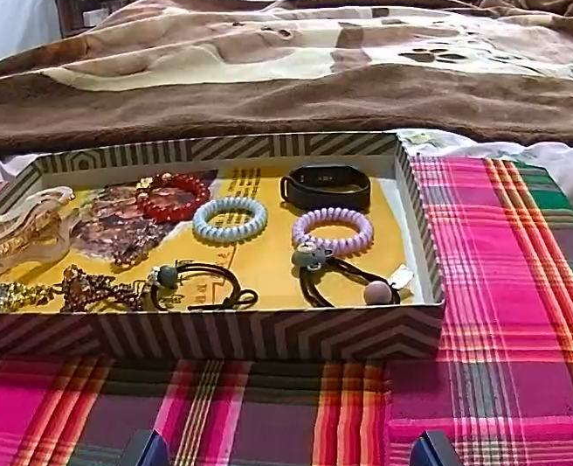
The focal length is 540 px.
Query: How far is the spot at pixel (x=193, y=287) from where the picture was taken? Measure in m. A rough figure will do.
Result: 0.32
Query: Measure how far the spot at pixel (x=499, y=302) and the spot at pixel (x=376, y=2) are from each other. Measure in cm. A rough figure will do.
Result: 173
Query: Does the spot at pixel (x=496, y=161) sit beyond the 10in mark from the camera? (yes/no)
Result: Yes.
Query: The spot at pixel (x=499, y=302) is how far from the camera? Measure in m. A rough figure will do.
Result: 0.30
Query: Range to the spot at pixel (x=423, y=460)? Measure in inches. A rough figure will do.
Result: 4
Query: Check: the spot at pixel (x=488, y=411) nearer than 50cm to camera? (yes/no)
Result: Yes.
